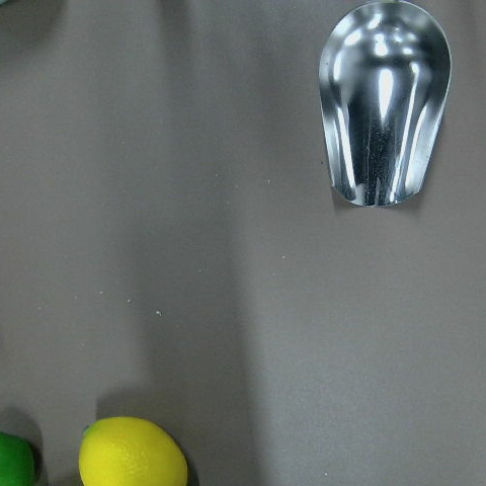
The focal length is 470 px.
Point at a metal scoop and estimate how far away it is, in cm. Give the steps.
Location: (385, 61)
Edge pixels: (321, 103), (443, 103)
Span in pixels = 443 - 321 = 122 px
Real span ≈ 9.3 cm
Distance from the camera = focal length * real span / span in pixels = 470 * 9.3 / 122 = 35.8 cm
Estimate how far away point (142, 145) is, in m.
0.389
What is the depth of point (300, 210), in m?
0.383
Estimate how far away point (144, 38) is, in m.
0.387
